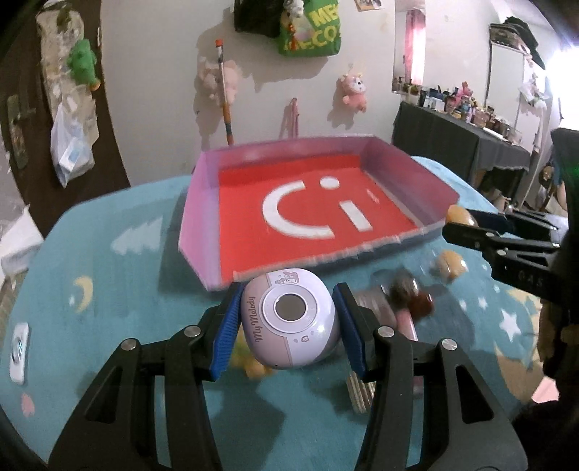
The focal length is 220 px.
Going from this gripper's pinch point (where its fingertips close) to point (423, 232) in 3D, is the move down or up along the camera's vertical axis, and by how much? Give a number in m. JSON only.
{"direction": "up", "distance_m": 0.033}

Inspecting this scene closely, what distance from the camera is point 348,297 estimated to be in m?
0.098

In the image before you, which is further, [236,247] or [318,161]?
[318,161]

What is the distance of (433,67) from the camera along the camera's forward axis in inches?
41.66

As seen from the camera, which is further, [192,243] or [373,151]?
[373,151]

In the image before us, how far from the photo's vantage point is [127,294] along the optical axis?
0.656ft

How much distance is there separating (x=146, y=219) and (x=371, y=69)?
4.741 ft

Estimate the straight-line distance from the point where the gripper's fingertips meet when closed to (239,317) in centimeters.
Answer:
3.7

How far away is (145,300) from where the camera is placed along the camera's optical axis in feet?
0.643

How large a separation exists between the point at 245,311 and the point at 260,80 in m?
1.238

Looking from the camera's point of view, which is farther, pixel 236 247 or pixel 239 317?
pixel 236 247

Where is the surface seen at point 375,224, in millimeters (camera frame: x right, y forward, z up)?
(117, 283, 10)

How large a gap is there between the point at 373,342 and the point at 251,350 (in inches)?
2.19

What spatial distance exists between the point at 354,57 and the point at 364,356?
1466 mm

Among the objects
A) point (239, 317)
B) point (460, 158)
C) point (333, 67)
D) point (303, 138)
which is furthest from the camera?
point (333, 67)

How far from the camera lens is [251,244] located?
25.7cm

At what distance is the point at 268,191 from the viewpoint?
34.5cm

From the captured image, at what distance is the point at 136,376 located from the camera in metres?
0.047

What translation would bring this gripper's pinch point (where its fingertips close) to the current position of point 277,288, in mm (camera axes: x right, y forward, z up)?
(-5, -28, 8)

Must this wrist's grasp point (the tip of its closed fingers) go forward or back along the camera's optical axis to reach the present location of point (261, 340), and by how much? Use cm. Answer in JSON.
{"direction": "back", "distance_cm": 4.1}

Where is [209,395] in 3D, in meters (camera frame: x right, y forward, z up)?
(-0.061, 0.133, -0.129)

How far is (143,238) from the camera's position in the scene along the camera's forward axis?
0.888 feet

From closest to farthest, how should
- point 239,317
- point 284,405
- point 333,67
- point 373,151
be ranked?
1. point 239,317
2. point 284,405
3. point 373,151
4. point 333,67

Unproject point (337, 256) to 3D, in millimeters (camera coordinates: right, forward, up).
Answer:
(44, 193, -22)

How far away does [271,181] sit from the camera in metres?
0.365

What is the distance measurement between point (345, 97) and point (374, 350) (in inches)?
52.12

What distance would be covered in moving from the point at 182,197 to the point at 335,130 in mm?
1208
